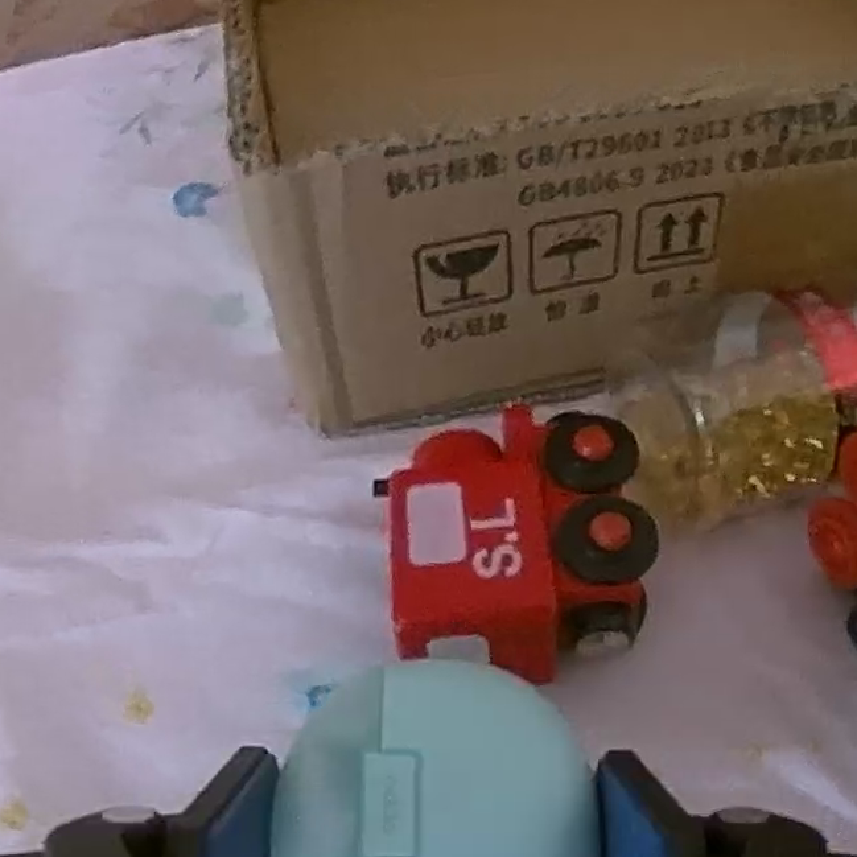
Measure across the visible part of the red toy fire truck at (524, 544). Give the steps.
Real span ≈ 4.8 cm
Edge pixels: (390, 561), (656, 528)
Span in pixels = √((656 - 390)² + (561 - 528)²) = 268 px
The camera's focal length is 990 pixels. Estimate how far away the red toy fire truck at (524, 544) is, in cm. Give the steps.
Depth = focal length · real span / span in pixels = 990 · 4.8 / 268 = 17.7 cm
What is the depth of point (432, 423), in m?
0.227
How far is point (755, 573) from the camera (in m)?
0.202
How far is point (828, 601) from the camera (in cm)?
19.7
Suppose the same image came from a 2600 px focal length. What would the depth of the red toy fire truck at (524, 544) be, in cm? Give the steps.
Depth = focal length · real span / span in pixels = 2600 · 4.8 / 268 = 46.6 cm
